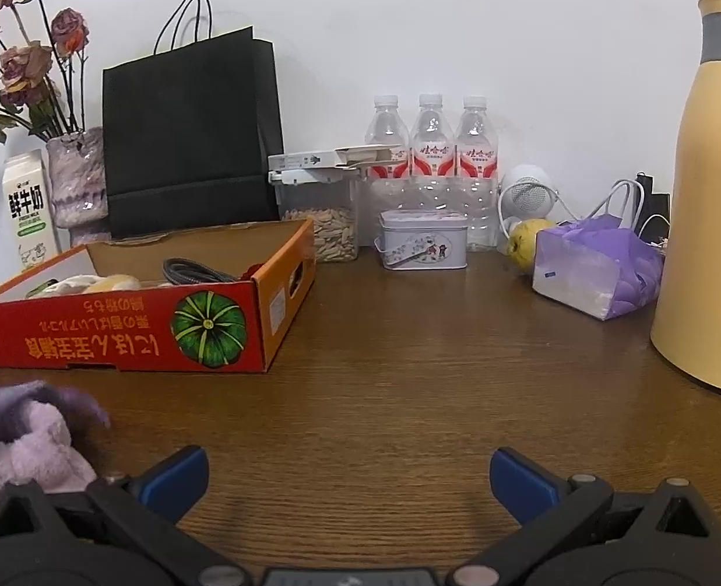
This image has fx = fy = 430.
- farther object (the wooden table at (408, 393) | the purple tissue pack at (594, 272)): the purple tissue pack
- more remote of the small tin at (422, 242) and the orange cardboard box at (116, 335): the small tin
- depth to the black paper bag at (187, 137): 53 cm
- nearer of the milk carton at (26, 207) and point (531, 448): point (531, 448)
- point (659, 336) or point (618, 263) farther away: point (618, 263)
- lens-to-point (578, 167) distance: 60 cm
